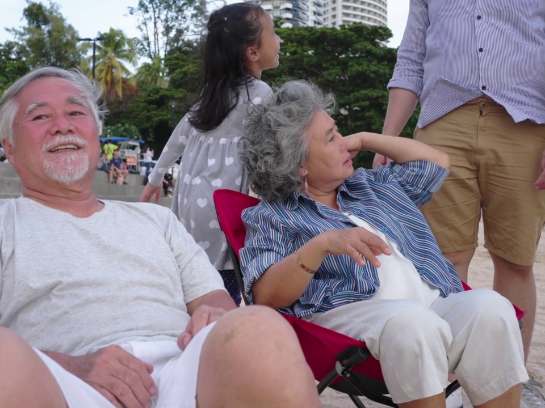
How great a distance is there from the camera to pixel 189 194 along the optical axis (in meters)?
3.12

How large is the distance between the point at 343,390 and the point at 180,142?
1.62 meters

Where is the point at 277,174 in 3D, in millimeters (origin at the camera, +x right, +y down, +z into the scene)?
(18, -116, 2440)

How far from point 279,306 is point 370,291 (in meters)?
0.32

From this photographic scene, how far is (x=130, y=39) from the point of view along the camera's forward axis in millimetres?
48026

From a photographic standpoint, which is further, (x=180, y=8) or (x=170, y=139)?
(x=180, y=8)

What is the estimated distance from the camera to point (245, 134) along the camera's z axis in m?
2.62

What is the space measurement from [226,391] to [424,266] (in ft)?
4.18

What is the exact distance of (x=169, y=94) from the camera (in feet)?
133

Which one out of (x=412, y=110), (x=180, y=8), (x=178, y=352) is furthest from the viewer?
(x=180, y=8)

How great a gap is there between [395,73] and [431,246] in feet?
4.20

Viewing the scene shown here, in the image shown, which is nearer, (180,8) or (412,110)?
(412,110)

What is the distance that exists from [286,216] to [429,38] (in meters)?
1.44

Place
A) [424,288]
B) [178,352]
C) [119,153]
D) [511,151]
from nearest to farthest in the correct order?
1. [178,352]
2. [424,288]
3. [511,151]
4. [119,153]

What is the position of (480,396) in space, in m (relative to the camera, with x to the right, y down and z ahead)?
(0.63, 0.59, 1.93)

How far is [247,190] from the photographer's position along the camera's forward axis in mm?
3154

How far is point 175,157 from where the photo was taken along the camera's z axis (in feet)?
11.2

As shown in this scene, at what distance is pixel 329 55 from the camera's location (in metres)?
34.3

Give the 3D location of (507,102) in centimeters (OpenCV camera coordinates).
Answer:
(108, -46, 292)

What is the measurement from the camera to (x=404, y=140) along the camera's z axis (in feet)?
9.18

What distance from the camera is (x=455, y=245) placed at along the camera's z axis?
3.08 m

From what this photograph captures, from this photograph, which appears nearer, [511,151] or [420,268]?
[420,268]

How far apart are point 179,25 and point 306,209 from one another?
50.5 metres
